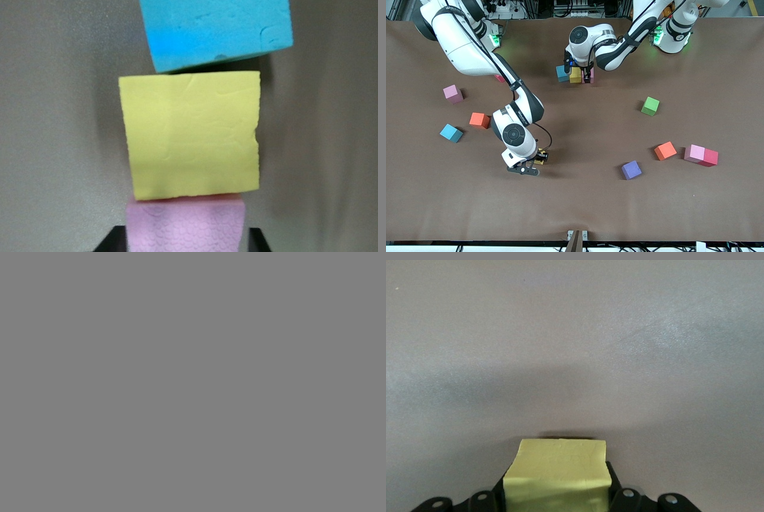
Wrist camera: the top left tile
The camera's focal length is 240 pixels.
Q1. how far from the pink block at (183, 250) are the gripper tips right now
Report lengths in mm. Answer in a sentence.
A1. The gap between the jaw tips and the pink block at (183, 250) is about 39 millimeters.

